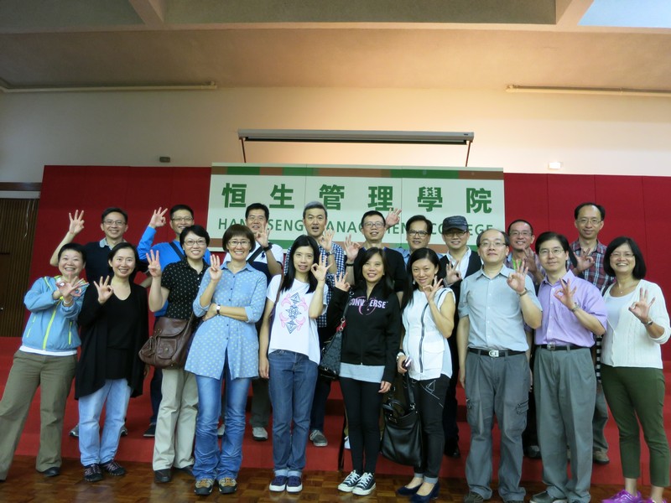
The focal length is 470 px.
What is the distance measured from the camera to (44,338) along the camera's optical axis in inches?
104

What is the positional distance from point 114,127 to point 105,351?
5.23 m

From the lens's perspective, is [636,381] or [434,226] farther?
[434,226]

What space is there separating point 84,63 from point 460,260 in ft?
19.3

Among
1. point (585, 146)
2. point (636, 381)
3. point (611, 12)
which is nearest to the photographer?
point (636, 381)

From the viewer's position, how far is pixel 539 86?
6508mm

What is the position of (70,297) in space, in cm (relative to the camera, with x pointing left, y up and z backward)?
(148, -26, -260)

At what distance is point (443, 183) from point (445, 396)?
9.17 feet

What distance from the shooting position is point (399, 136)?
4.95 metres

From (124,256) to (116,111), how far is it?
5.11 m

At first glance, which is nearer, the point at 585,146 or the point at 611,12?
the point at 611,12

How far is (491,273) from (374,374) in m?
0.85

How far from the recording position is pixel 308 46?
5746 millimetres

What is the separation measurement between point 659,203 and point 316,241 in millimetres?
4654

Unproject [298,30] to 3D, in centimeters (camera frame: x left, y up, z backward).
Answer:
(43, 257, -542)

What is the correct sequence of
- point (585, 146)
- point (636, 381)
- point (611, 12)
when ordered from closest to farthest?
1. point (636, 381)
2. point (611, 12)
3. point (585, 146)

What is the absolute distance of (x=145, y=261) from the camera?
311 cm

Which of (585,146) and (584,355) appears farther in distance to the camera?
(585,146)

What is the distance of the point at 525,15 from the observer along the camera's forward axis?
475 cm

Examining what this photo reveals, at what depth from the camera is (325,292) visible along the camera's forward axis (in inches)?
104

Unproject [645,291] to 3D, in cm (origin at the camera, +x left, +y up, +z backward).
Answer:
(-160, -21, -241)

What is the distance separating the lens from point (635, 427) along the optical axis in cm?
240

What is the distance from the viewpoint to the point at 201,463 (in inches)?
96.4
